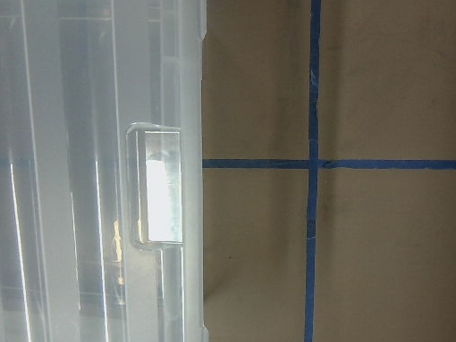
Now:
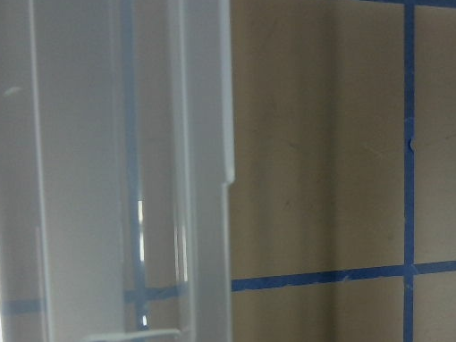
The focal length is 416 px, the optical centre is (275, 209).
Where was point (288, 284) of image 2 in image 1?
[427, 167]
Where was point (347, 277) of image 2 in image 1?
out of view
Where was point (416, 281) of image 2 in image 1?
out of view
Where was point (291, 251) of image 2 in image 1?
[432, 141]
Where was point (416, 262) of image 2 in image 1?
out of view
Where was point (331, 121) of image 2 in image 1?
out of view
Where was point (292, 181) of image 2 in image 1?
[439, 84]
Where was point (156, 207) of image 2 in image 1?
[332, 100]
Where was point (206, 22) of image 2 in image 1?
out of view
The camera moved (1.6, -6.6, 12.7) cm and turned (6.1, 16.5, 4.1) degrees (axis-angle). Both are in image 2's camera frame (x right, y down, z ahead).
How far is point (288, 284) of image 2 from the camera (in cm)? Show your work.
Same point in image 1: (427, 167)
Lens distortion: small
Without the rotation = (427, 167) rotated by (-6.1, -16.5, -4.1) degrees = (299, 207)
Shift in y = 207 - 284 = -77 px
Pixels from centre = 207 - 209 = -2 px
Depth = (focal length * move down - pixels from centre * move ahead) / shift = (416 * (-6.6) - (-2) * 12.7) / (-77) = (-2745.6 - (-25.4)) / (-77) = -2720.2 / (-77) = 35.3 cm
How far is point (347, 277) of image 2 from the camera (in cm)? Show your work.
Same point in image 1: out of view, so can't triangulate
Depth by eye: about 36.6 cm
